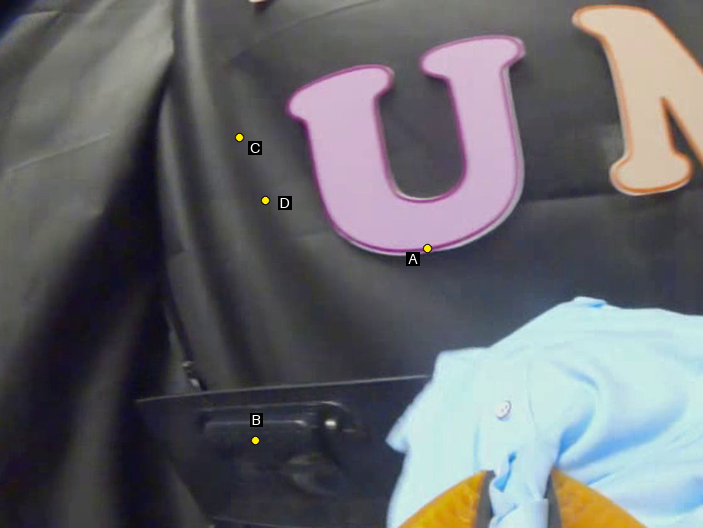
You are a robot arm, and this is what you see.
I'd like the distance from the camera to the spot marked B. 13.5 in
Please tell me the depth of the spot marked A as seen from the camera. 19.4 in
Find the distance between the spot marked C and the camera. 21.4 in
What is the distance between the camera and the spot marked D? 21.5 in
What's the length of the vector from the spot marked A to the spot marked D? 9.0 in
